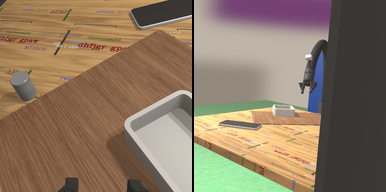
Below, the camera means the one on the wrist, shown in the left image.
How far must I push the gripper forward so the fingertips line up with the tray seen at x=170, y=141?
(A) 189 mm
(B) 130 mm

(B)

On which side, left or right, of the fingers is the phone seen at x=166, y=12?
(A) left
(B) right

(B)

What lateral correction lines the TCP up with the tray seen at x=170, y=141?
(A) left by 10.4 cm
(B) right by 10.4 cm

(B)

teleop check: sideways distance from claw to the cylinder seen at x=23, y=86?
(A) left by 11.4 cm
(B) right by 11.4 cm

(A)

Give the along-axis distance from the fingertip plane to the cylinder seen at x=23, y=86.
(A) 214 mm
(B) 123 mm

(A)

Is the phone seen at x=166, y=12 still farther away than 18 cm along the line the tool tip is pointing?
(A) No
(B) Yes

(B)

